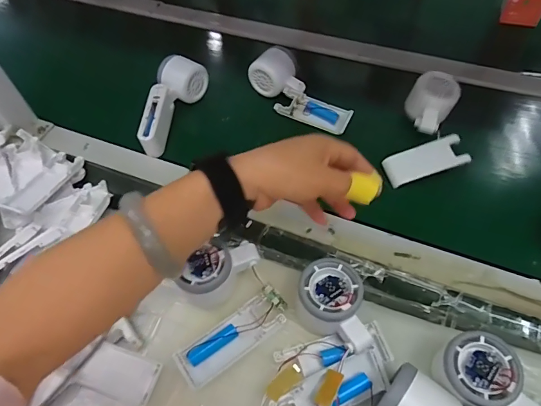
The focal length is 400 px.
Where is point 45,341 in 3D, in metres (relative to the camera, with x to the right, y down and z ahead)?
(-0.141, 0.087, 0.249)

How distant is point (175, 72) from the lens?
567mm

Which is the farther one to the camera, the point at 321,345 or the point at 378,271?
the point at 378,271

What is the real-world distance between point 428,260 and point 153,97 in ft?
1.34

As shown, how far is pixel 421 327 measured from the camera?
394mm

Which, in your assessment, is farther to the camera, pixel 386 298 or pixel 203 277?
pixel 386 298

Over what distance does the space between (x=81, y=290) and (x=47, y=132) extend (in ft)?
1.34

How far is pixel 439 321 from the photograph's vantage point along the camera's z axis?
1.296 feet

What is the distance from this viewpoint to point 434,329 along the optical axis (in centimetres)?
39.0

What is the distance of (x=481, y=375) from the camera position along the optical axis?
323mm

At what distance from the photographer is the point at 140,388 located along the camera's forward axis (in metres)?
0.35

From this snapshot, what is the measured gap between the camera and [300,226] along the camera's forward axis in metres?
0.47

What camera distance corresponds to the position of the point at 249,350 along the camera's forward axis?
1.230ft

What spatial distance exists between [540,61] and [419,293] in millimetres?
691

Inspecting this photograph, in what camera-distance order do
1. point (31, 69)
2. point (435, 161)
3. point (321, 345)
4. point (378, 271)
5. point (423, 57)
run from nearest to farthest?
1. point (321, 345)
2. point (378, 271)
3. point (435, 161)
4. point (423, 57)
5. point (31, 69)

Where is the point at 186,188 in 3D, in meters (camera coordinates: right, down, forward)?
(-0.062, -0.011, 0.294)

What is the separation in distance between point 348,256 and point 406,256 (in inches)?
2.47

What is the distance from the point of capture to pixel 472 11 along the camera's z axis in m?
0.82

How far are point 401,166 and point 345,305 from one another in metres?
0.22

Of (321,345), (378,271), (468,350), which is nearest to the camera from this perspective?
(468,350)

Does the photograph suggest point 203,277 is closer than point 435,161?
Yes

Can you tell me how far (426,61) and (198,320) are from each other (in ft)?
1.74

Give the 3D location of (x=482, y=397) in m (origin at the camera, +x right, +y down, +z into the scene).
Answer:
(0.166, 0.152, 0.313)
